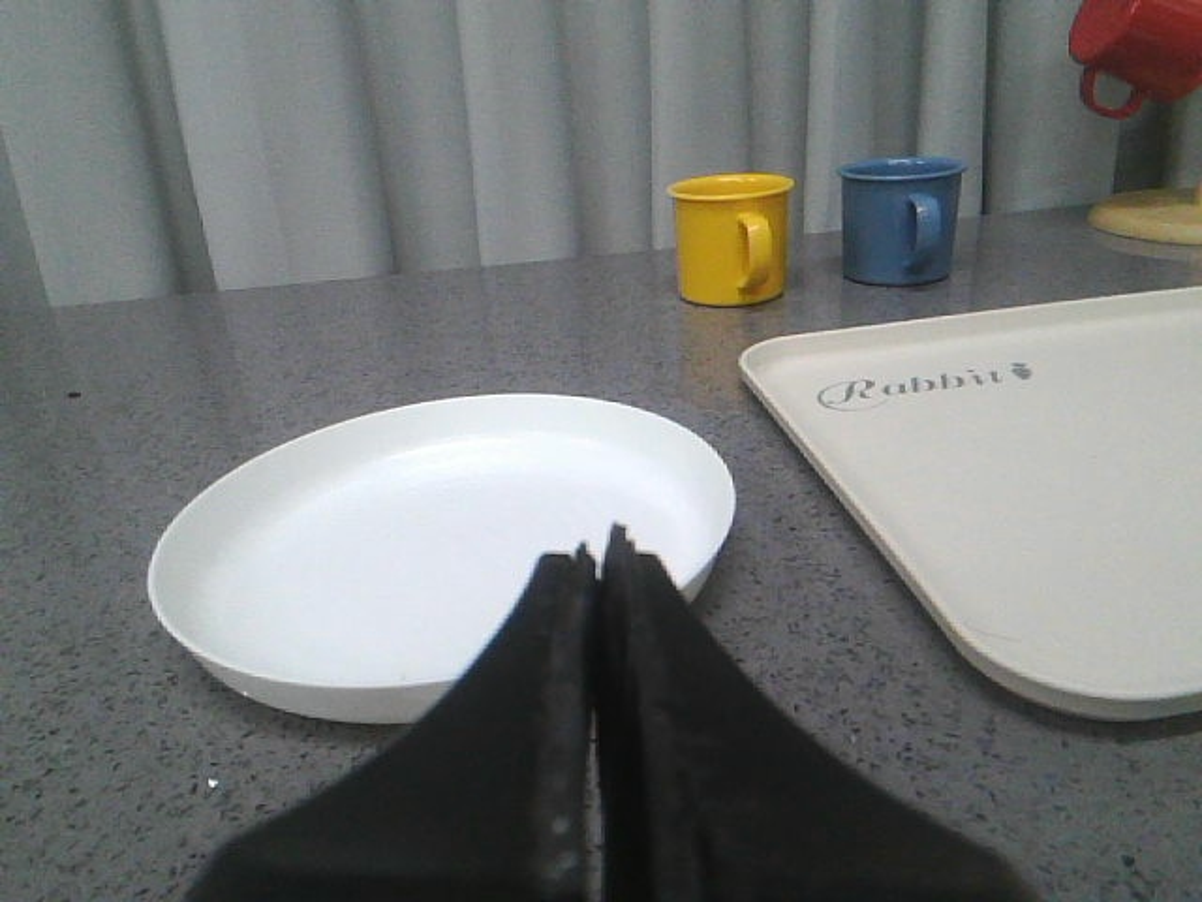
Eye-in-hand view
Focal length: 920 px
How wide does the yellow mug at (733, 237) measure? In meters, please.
0.07 m

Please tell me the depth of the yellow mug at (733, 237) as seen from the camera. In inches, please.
21 in

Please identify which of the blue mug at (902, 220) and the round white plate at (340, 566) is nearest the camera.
the round white plate

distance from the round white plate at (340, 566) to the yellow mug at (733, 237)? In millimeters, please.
324 mm

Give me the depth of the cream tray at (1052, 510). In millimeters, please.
306 mm

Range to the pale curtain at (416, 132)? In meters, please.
0.69 m

